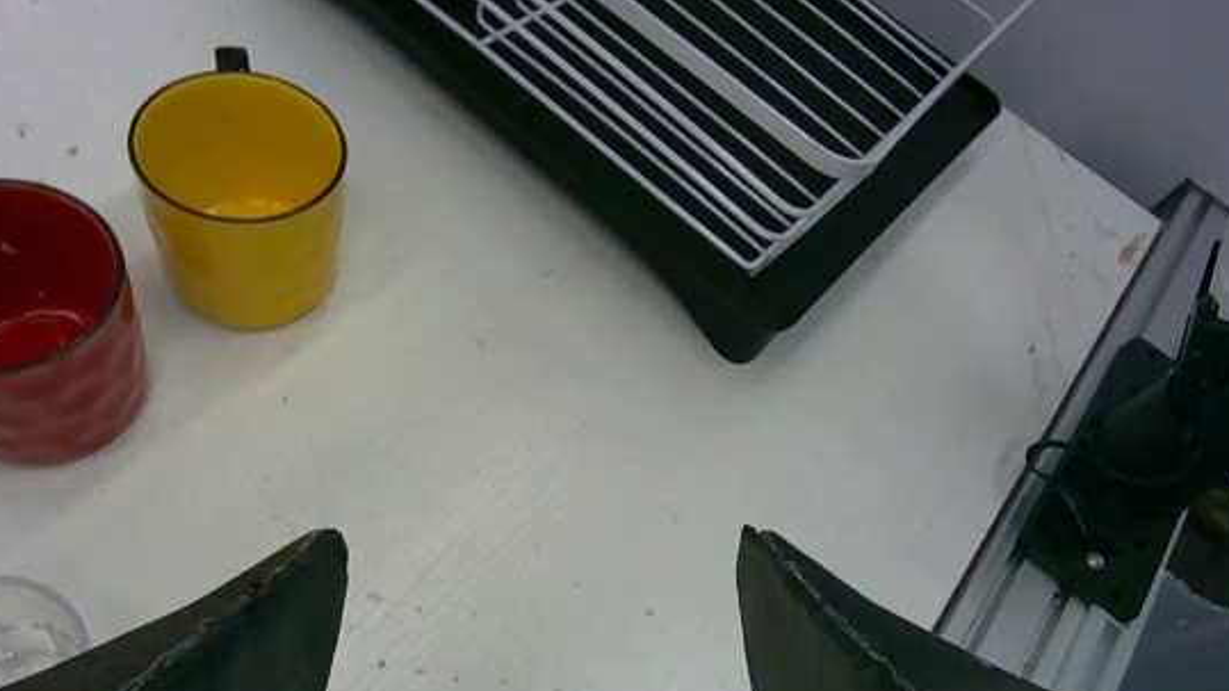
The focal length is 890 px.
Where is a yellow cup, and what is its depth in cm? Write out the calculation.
Pixel: (235, 149)
Edge pixels: (205, 74), (300, 316)
Apparent span = sqrt((300 - 205)^2 + (316 - 74)^2) = 260 px
True span ≈ 11.3 cm
Distance from the camera = focal length * true span / apparent span = 890 * 11.3 / 260 = 38.7 cm
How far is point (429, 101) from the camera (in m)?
0.53
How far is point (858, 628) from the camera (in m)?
0.10
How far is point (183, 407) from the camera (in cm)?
40.6
